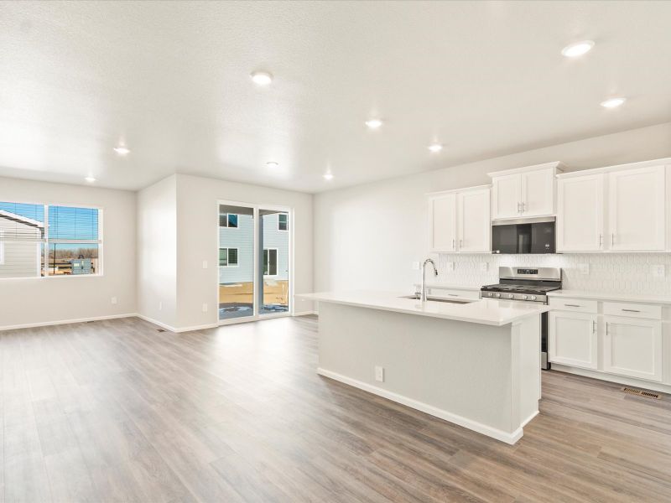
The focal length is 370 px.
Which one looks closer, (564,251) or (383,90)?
(383,90)

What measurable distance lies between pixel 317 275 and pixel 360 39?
605 centimetres

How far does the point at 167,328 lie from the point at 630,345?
21.1ft

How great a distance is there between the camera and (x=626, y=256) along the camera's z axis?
403 centimetres

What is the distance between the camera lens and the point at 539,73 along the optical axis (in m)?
2.71

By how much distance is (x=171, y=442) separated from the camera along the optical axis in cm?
258

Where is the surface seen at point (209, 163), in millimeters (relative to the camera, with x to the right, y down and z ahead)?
(-1876, -1302, 5441)

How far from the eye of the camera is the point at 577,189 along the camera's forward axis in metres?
4.07

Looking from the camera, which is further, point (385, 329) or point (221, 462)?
point (385, 329)

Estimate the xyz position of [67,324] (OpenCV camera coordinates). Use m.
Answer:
(-4.96, 1.36, 6.78)

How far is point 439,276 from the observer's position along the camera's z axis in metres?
5.73

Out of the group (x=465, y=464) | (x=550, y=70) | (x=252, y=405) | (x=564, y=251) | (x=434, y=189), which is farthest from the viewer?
(x=434, y=189)

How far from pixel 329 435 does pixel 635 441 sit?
2.15 m

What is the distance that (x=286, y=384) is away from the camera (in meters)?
3.68

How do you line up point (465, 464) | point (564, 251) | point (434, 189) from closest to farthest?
point (465, 464) < point (564, 251) < point (434, 189)

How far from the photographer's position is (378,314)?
3.39 meters

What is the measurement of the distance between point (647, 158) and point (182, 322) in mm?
6632

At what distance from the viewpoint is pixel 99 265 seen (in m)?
7.30

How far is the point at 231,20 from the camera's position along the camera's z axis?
2088 millimetres

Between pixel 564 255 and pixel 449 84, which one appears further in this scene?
pixel 564 255

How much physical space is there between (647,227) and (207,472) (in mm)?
4428

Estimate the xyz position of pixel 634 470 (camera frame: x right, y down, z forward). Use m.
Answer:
(1.81, 1.33, 2.22)

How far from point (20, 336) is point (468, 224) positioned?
7.09 meters
